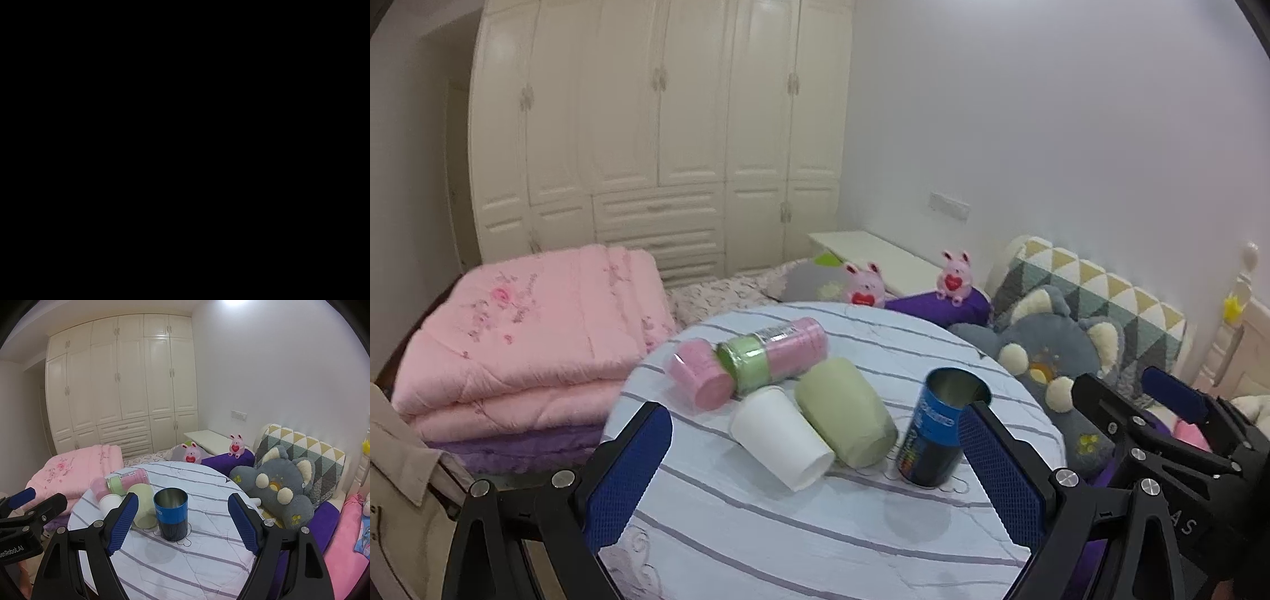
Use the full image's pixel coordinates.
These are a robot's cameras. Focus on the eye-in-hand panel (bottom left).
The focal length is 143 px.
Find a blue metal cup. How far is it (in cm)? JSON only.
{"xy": [171, 514], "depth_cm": 24.3}
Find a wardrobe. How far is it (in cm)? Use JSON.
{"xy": [120, 387], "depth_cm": 167.7}
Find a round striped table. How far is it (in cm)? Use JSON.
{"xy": [197, 561], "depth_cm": 22.8}
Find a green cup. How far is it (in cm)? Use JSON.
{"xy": [143, 507], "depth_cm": 30.4}
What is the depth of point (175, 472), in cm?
55.1
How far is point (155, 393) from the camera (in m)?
1.90
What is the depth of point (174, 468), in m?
0.58
